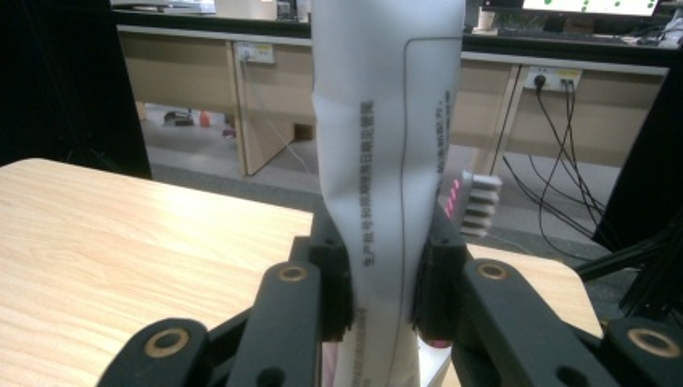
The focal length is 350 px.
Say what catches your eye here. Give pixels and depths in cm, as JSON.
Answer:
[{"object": "tube", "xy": [387, 121], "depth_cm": 6.7}]

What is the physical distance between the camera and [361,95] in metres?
0.065

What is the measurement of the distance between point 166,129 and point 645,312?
2600 mm

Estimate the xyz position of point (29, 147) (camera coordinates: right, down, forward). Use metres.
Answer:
(-1.111, -0.166, 1.240)

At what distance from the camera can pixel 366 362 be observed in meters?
0.088

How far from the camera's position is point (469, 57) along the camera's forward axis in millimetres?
1260

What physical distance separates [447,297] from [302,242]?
3.6cm

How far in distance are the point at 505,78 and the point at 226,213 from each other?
1.223 m

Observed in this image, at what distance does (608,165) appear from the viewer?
4.320 feet

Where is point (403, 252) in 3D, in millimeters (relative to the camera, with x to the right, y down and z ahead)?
(14, 13, 77)

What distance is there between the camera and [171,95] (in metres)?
1.733

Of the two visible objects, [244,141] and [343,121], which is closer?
[343,121]

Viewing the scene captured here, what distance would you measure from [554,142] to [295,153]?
50.97 inches

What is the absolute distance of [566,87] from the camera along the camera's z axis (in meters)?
1.221

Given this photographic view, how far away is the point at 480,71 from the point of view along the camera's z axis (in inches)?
51.22

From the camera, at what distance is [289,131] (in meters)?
2.121

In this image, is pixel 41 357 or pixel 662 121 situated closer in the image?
pixel 41 357

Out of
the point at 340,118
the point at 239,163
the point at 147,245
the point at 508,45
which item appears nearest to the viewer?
the point at 340,118
